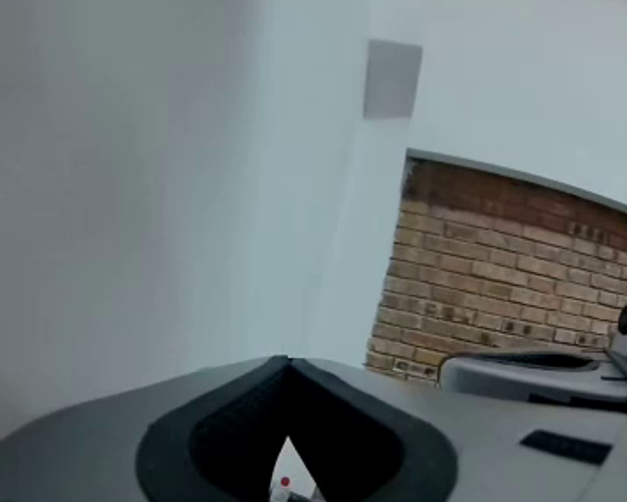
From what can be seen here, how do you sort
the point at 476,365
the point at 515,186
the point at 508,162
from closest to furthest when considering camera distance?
the point at 476,365 < the point at 508,162 < the point at 515,186

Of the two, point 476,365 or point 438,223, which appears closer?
point 476,365

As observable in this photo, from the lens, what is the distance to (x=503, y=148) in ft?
2.23

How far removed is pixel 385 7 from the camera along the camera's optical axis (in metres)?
0.56

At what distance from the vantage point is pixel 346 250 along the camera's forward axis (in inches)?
29.49

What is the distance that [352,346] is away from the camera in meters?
0.76

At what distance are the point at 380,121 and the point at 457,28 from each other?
0.45m

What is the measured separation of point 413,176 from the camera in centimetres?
90.8

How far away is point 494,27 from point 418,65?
431 millimetres

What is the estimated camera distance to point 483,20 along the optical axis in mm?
637

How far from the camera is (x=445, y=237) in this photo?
0.89 m

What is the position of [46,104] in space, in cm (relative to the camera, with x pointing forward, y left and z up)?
(5.0, 8.1, 4.4)

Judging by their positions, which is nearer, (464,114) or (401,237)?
(464,114)

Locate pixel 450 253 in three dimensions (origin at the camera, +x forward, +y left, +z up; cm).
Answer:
(89.1, -48.0, -1.4)

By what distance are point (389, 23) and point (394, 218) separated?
21.37 inches

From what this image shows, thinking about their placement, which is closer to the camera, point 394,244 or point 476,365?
point 476,365

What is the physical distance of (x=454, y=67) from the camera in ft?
2.23

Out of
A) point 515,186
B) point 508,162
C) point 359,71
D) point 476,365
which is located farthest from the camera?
point 515,186

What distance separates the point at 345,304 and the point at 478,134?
0.64 m

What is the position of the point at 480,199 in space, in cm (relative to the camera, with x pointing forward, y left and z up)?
(86.4, -59.5, 17.4)

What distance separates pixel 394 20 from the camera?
56.3cm

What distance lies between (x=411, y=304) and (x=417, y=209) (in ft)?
1.09
